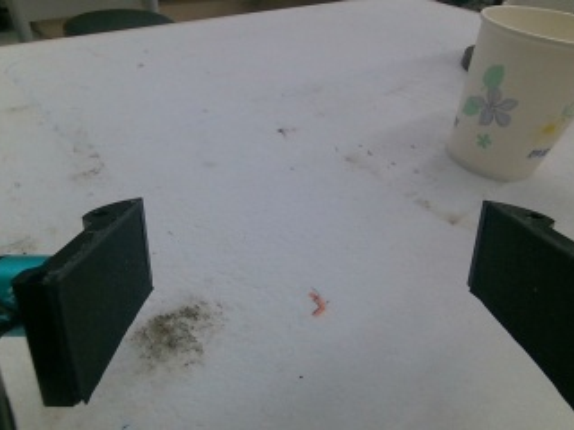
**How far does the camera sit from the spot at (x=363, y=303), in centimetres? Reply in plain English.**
The distance from the camera to the spot at (x=363, y=303) is 15.7 cm.

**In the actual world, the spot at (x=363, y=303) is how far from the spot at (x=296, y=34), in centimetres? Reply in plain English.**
The direct distance between the spot at (x=363, y=303) and the spot at (x=296, y=34) works out to 36.0 cm.

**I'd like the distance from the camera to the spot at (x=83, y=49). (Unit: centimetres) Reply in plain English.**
The spot at (x=83, y=49) is at a depth of 34.2 cm.

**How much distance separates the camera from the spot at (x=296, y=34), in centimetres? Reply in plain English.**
The depth at the spot at (x=296, y=34) is 42.9 cm.

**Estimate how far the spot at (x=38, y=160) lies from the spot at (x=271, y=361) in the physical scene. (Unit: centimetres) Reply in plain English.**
The 3D distance between the spot at (x=271, y=361) and the spot at (x=38, y=160) comes to 17.2 cm.

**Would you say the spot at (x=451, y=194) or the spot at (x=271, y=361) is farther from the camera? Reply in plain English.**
As for the spot at (x=451, y=194) and the spot at (x=271, y=361), the farther away is the spot at (x=451, y=194).

